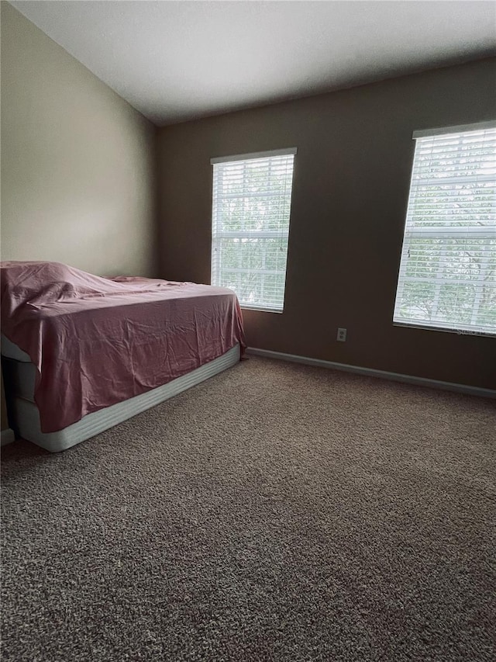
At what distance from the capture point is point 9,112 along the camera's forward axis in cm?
222

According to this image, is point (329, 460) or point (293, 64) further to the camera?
point (293, 64)

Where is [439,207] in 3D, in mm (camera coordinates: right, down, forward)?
(1408, -908, 2344)

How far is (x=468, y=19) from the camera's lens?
1.83 meters

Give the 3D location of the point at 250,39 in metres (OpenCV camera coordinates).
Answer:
(0.02, -1.99, 2.18)

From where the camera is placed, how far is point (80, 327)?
1531mm

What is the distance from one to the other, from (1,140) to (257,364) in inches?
100.0

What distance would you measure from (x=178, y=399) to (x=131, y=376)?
45 cm

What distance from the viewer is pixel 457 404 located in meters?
2.23

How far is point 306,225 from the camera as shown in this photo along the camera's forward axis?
2.82m

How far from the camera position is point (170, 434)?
1.72m

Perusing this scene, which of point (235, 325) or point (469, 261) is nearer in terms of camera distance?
point (469, 261)

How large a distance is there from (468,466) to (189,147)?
3474 mm

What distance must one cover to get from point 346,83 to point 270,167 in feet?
2.71

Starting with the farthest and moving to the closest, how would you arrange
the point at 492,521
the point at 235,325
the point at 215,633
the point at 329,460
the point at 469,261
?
the point at 235,325 → the point at 469,261 → the point at 329,460 → the point at 492,521 → the point at 215,633

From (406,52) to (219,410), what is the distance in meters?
2.66

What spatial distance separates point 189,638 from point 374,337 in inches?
93.3

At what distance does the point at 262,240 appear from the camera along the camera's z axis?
120 inches

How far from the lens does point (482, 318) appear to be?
7.61ft

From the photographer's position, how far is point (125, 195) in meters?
3.16

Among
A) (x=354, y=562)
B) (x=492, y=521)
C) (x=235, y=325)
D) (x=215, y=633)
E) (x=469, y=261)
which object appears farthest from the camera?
(x=235, y=325)

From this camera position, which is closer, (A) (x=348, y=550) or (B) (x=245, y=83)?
(A) (x=348, y=550)

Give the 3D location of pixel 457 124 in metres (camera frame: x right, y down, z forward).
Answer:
(1.46, -1.43, 2.21)
